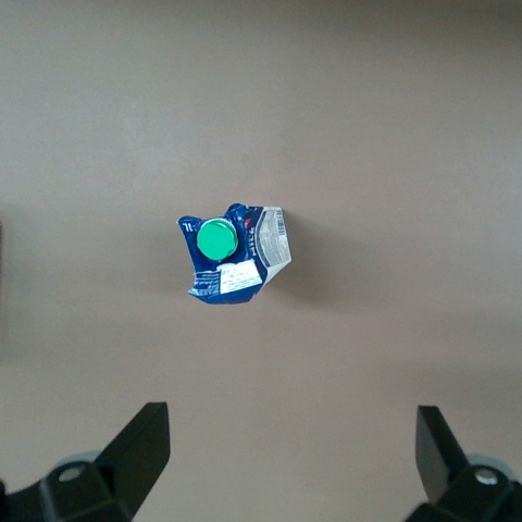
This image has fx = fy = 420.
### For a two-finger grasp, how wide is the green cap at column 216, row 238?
Probably around 0.034 metres.

